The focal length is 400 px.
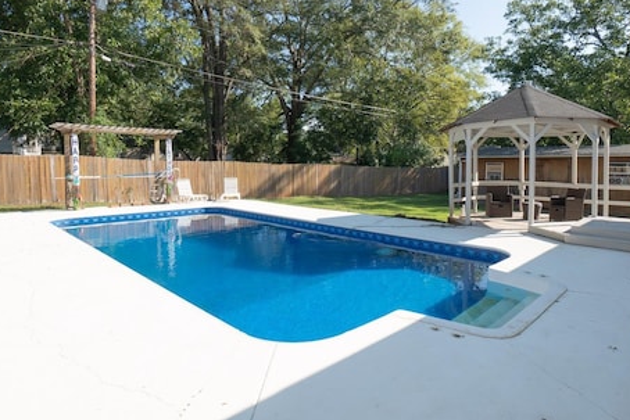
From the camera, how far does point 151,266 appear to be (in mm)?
7074

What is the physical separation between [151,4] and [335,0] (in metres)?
8.91

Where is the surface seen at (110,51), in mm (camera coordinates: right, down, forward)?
(-7567, -5910, 14790)

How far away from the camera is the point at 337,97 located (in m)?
22.2

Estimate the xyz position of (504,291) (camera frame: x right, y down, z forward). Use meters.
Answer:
(2.39, 1.02, 4.94)

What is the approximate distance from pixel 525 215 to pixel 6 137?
27.3 meters

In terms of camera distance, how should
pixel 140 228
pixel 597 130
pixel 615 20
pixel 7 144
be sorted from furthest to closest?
pixel 7 144, pixel 615 20, pixel 140 228, pixel 597 130

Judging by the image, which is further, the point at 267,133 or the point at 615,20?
the point at 267,133

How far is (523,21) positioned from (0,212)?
2246cm

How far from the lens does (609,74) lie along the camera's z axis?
14.3 meters

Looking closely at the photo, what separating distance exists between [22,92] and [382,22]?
48.9 ft

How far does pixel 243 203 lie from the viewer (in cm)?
1472

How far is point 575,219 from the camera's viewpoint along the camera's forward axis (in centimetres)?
809

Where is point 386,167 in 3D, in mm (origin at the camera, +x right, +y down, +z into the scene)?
(4111, -2483, 22251)

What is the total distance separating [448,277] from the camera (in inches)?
239

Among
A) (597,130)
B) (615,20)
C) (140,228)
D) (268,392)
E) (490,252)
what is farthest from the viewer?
(615,20)

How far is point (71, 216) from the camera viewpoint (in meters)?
10.4

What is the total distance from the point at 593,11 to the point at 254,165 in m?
16.5

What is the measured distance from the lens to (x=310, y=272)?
677 centimetres

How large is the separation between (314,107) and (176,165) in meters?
10.5

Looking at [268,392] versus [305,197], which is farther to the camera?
[305,197]

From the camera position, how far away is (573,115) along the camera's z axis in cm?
722

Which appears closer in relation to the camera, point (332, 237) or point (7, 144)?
point (332, 237)
